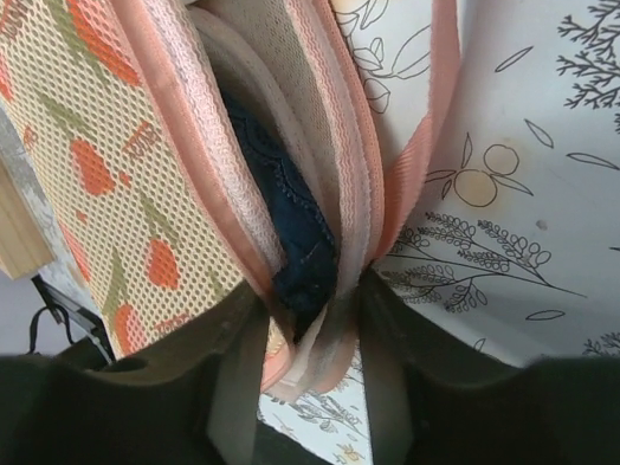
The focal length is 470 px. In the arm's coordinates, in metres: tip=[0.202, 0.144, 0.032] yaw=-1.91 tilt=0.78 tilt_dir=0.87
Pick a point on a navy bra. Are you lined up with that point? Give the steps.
Navy bra: pixel (283, 212)
Spot straight below the gripper: (354, 246)
Error right in the picture ≈ -0.004 m
Error up in the picture ≈ 0.028 m
Picture right, in the arm's axes = (cos(yaw), sin(yaw)) = (cos(-1.91), sin(-1.91)) = (-0.333, -0.943)
Picture up, in the arm's axes = (-sin(yaw), cos(yaw)) = (0.943, -0.333)
Move = error right · picture right + error up · picture up = -0.004 · (-0.333, -0.943) + 0.028 · (0.943, -0.333) = (0.028, -0.006) m
New position = tip + move = (0.202, 0.144) + (0.028, -0.006) = (0.230, 0.138) m
Length of the move = √(0.028² + (-0.006)²) = 0.029 m
Lined up (within 0.02 m)? 0.029 ≥ 0.02, so no
